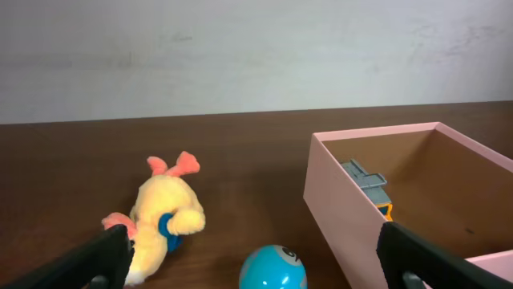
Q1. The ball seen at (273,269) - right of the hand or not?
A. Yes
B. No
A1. A

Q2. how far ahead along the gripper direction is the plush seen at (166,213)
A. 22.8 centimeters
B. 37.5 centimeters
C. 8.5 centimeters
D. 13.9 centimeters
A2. D

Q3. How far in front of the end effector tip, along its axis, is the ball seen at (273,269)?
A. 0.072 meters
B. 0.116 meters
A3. A

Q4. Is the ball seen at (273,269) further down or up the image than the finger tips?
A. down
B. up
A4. A

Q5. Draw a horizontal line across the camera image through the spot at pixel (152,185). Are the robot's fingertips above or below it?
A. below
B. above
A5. A

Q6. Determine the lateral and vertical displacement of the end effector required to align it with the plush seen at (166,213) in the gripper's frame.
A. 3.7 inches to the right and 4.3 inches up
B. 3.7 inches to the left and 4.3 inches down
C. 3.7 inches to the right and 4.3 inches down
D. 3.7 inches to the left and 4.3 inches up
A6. B

